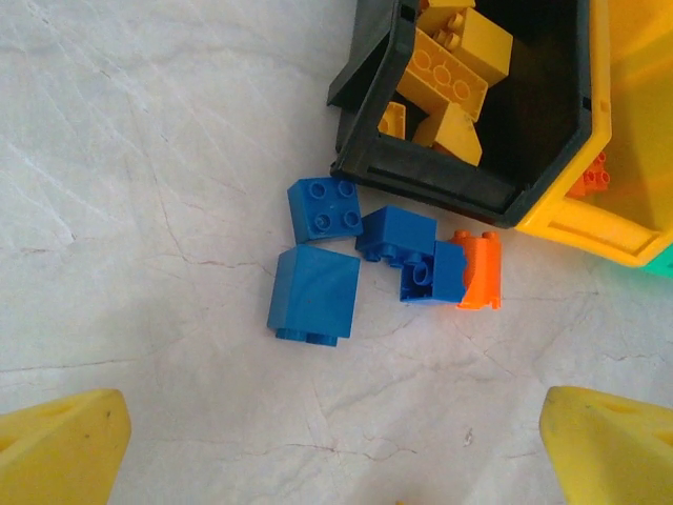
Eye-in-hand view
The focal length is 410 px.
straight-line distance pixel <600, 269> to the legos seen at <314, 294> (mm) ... 255
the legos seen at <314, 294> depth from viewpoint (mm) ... 187
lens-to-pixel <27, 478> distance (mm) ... 64
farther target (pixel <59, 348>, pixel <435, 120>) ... pixel <435, 120>
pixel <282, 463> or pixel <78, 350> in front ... pixel <78, 350>
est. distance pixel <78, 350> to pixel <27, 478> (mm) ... 124
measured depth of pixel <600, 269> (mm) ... 319
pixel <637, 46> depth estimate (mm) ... 305
